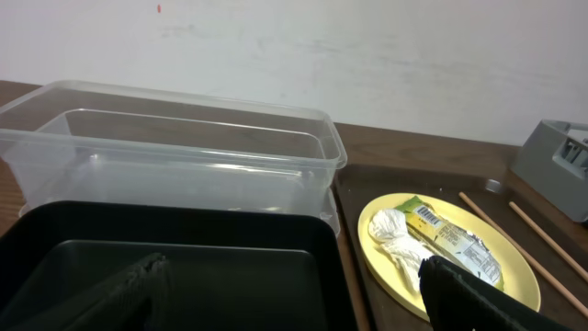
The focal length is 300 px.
Are the fingertips left or right of the yellow plate @ (521,286) from this viewpoint? Answer: left
Keeping the gripper still, would the black tray @ (258,279) need to go left to be in line with it? (yes/no) Answer: no
